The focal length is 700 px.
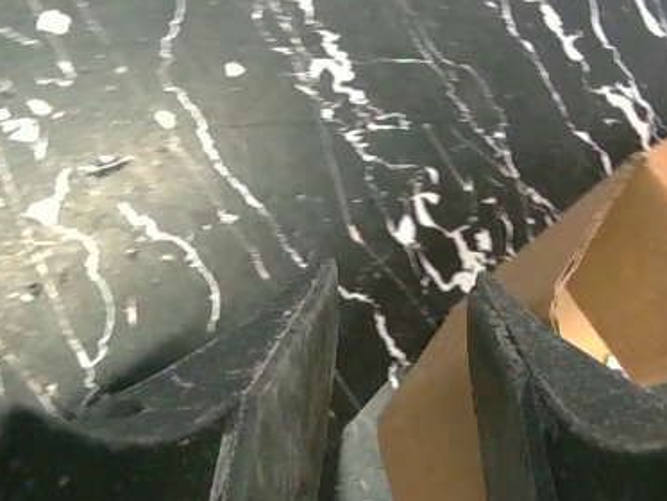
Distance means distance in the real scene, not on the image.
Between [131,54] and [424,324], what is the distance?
0.119m

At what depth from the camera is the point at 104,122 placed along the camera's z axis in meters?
0.185

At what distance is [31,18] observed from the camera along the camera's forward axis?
0.180 meters

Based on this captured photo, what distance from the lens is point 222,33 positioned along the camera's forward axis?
20.6 cm

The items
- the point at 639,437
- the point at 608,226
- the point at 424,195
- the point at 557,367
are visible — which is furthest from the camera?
the point at 424,195

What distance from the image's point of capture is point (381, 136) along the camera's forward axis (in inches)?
9.04

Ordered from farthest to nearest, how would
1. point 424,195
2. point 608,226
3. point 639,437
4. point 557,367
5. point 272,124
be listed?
point 424,195, point 272,124, point 608,226, point 557,367, point 639,437

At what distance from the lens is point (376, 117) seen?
0.229m

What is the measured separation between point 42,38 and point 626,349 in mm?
170

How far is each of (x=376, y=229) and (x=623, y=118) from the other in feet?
0.487

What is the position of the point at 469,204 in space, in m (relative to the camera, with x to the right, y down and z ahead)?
(0.048, -0.016, 0.245)

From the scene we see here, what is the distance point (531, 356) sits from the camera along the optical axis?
0.306ft

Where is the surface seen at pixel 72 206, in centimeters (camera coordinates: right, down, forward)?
(-6.4, -1.1, 17.8)

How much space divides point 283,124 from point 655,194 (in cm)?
10.8

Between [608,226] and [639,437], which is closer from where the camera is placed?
[639,437]

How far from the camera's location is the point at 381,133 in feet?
0.755

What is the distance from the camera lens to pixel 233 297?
0.196 meters

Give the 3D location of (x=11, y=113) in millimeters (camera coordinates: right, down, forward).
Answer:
(-77, -33, 175)

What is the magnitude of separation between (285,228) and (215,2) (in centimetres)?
7.0

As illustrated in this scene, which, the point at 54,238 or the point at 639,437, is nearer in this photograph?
the point at 639,437

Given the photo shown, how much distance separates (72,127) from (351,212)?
83 millimetres

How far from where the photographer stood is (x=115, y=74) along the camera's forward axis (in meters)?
0.188

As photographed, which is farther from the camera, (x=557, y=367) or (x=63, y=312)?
(x=63, y=312)
